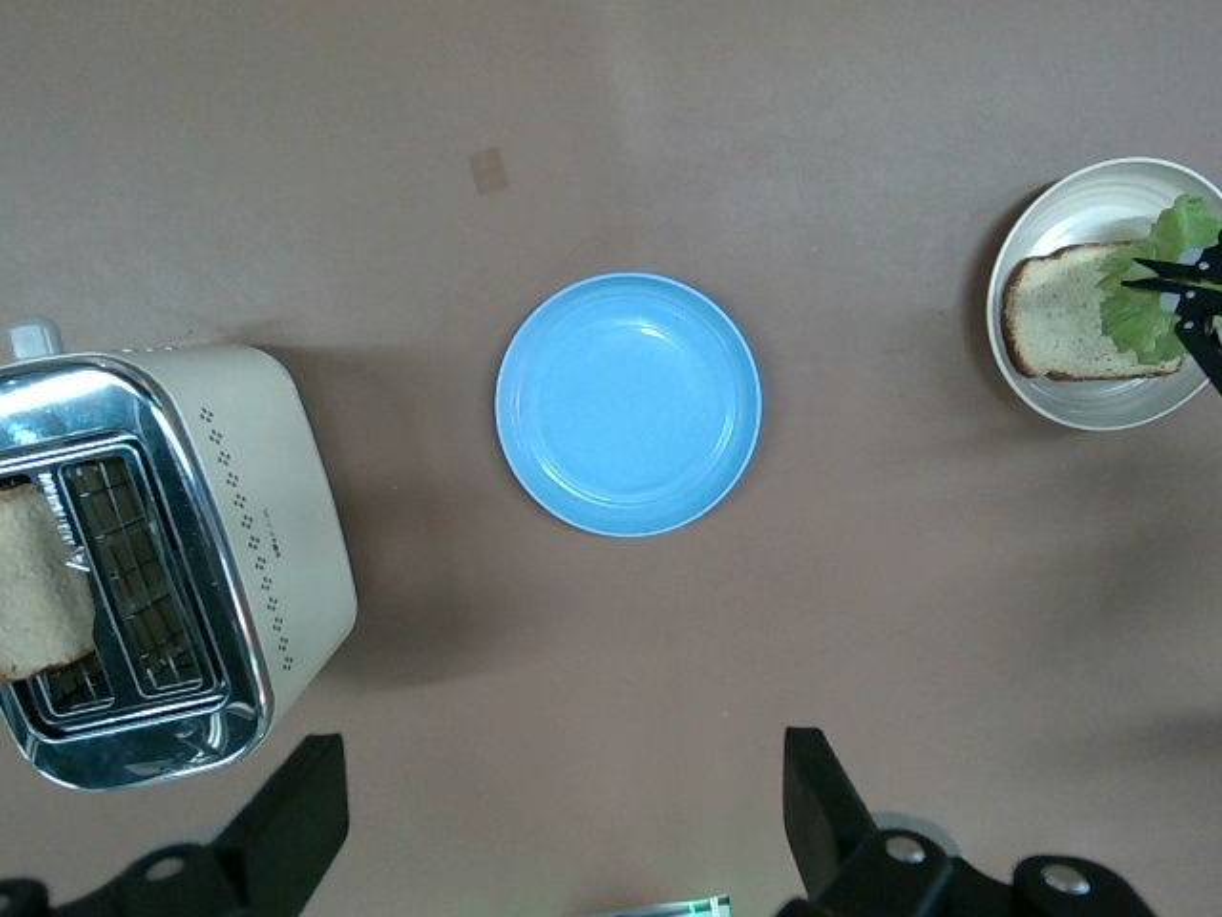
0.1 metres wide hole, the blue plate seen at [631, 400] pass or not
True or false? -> false
